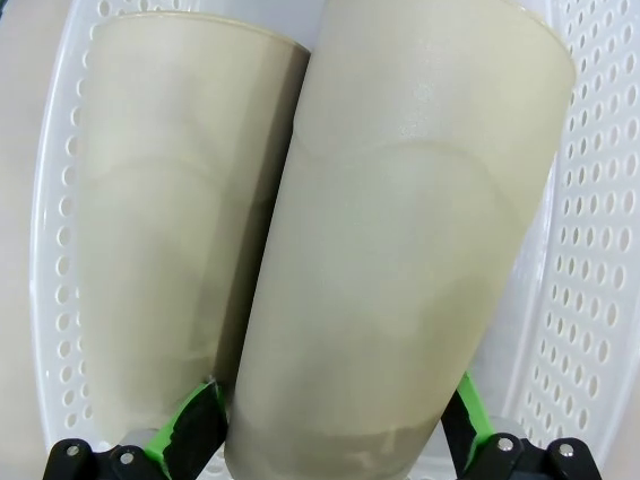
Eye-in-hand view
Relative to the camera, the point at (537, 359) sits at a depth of 16.8 centimetres.
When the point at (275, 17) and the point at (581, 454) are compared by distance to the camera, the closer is the point at (581, 454).
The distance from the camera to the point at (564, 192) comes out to 16.2 centimetres.
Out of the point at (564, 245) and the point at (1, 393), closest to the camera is the point at (564, 245).
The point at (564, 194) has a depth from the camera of 16.2 centimetres.
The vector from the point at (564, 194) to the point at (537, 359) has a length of 7.7 centimetres.
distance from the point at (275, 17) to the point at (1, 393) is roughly 34.1 centimetres
